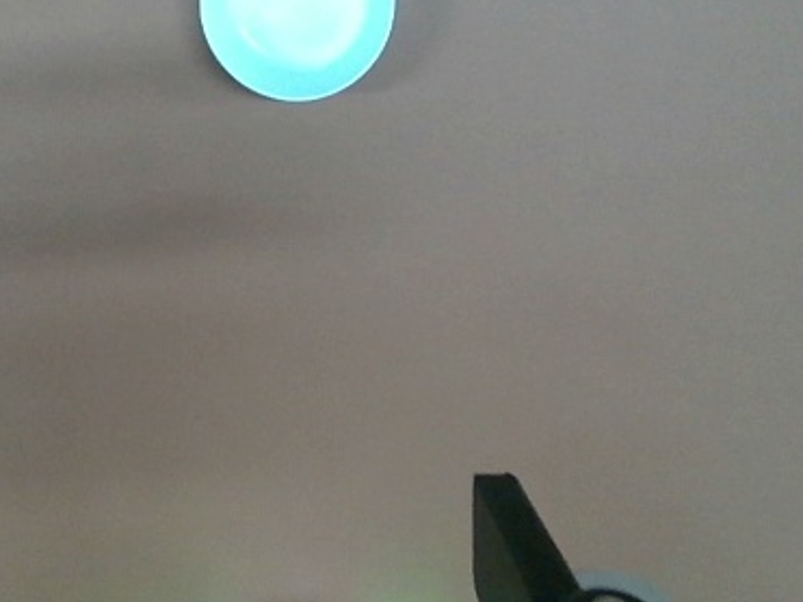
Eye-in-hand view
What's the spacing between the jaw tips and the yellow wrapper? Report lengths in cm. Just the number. Not in this picture
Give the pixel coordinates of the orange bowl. Not in this picture
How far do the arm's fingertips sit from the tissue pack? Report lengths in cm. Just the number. No tissue pack in this image
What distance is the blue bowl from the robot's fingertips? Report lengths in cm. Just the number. 42.8
